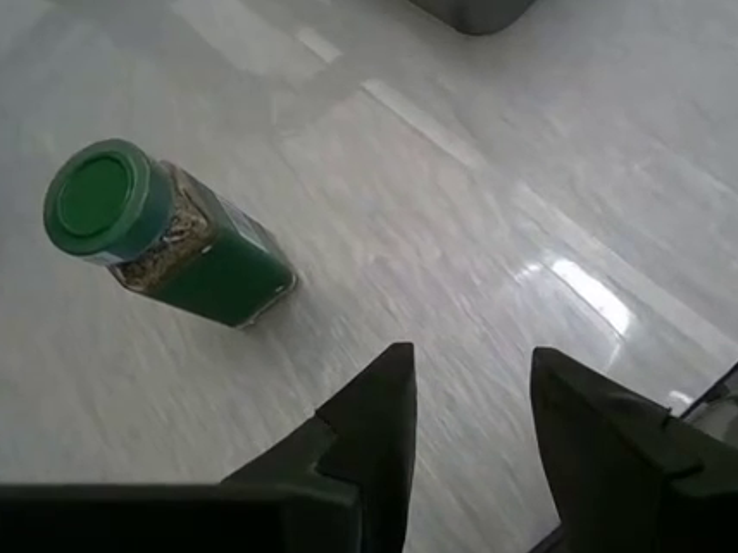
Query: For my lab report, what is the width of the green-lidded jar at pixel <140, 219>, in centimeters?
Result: 4.8 centimeters.
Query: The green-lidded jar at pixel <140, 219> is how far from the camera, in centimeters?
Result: 19.2 centimeters.
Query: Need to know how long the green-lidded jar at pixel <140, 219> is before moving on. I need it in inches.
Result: 4.2 inches.
